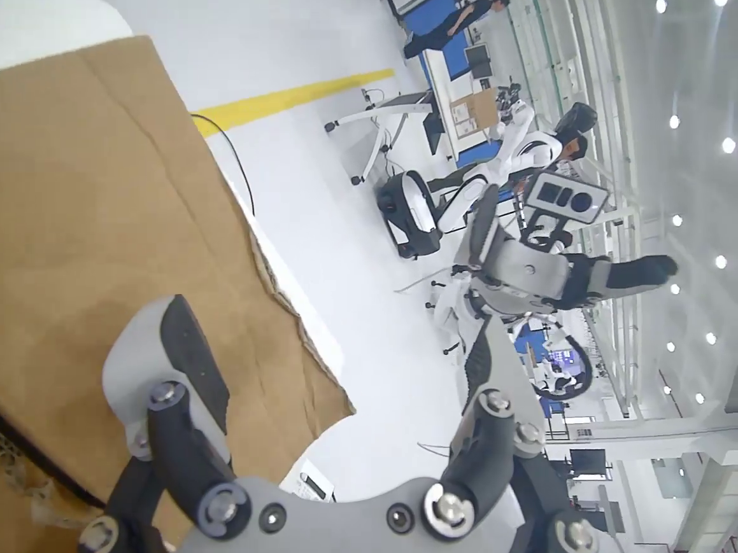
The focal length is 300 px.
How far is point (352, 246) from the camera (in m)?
2.102
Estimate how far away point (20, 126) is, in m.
0.099
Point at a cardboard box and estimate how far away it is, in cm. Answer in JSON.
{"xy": [473, 111], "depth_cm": 195.8}
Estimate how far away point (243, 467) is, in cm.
16.3
